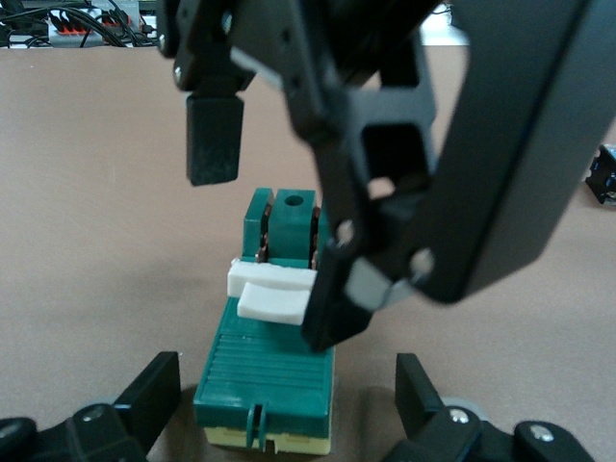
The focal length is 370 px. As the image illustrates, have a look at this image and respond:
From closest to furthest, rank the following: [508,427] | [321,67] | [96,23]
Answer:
[321,67]
[508,427]
[96,23]

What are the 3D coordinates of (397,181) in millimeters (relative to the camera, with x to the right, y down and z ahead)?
(27, -17, 116)

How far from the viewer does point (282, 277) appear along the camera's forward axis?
0.441 ft

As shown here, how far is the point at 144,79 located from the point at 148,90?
55mm

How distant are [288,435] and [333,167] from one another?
3.46 inches

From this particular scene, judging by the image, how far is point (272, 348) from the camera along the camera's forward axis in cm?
12.9

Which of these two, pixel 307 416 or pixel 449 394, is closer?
pixel 307 416

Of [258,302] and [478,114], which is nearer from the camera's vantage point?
[478,114]

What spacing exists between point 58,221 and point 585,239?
0.334m

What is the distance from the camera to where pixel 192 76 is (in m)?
0.137

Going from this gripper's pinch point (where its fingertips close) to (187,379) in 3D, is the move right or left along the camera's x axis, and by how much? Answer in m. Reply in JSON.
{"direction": "left", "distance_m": 0.041}

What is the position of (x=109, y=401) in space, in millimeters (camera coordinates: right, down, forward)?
(-80, 66, 146)

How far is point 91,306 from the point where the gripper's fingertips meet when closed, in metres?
0.106

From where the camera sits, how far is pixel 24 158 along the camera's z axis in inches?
12.44

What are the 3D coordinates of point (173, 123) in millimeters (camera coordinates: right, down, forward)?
(-138, -112, 373)

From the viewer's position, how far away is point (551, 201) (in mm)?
80

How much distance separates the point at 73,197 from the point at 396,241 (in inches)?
10.31

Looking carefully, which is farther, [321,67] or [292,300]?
[292,300]

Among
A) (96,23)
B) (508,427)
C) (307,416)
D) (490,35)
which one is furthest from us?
(96,23)

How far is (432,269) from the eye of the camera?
81 millimetres

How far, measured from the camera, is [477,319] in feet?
0.586

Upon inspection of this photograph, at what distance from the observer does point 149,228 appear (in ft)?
0.776

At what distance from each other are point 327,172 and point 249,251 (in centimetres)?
8.0

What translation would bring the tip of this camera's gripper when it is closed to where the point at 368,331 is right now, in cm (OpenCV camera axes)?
(3.7, -1.7, 0.9)

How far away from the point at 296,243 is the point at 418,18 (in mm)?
95

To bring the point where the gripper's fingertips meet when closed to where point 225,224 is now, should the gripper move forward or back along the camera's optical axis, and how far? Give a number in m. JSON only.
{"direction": "forward", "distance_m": 0.075}

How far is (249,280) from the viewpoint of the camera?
0.134 m
